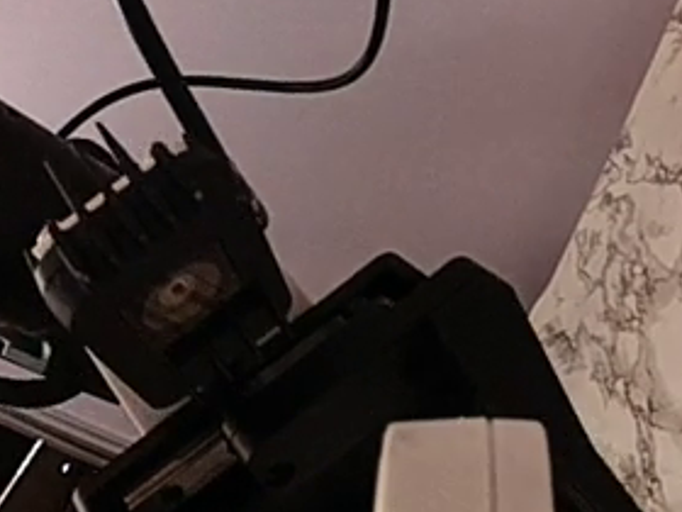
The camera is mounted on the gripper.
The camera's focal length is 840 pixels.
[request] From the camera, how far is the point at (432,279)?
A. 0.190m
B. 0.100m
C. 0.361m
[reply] A. 0.190m
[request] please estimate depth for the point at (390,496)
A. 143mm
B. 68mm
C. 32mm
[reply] B. 68mm
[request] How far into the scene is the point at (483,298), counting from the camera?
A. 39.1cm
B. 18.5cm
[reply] B. 18.5cm
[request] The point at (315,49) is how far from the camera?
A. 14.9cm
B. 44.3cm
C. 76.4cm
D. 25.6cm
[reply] C. 76.4cm
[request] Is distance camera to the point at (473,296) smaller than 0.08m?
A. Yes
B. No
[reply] B. No
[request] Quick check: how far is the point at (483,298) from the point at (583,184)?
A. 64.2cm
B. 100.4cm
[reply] A. 64.2cm
